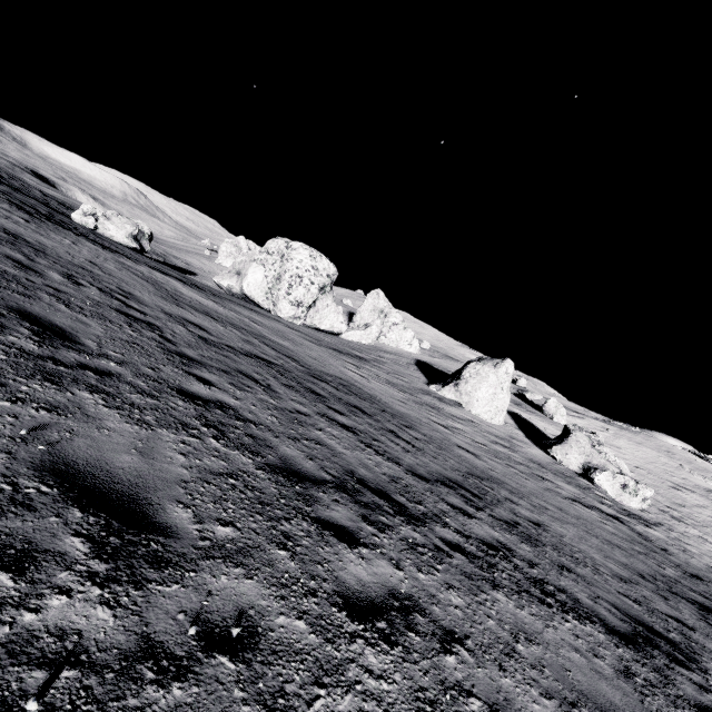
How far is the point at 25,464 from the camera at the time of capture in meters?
2.78

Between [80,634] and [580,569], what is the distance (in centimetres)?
935

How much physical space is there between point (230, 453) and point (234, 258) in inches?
3152

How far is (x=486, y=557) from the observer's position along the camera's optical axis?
5781 mm

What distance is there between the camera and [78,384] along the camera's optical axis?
170 inches

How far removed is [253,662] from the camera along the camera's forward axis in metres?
2.23

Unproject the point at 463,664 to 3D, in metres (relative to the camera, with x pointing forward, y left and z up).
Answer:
(3.20, -0.96, -2.77)

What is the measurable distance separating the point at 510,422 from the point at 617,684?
26140 mm

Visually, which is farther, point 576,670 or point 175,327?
point 175,327

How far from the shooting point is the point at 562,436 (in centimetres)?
2388

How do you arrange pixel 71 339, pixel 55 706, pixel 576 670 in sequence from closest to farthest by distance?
pixel 55 706 → pixel 576 670 → pixel 71 339

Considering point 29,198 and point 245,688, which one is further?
point 29,198

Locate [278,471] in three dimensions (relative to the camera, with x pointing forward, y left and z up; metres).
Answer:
(4.87, 1.06, -1.58)

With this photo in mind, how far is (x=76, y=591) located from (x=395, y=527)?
386 centimetres

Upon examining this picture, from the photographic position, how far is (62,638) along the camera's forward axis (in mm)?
1845

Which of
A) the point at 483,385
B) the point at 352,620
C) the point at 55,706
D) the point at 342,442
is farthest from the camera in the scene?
the point at 483,385

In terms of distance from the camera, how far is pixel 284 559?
10.7 feet

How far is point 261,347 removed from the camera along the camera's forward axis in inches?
529

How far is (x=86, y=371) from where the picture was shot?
15.6ft

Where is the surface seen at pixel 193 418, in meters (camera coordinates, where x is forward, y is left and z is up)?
(5.04, 2.31, -0.89)

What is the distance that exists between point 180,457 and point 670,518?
29.5m

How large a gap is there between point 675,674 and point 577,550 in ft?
13.1
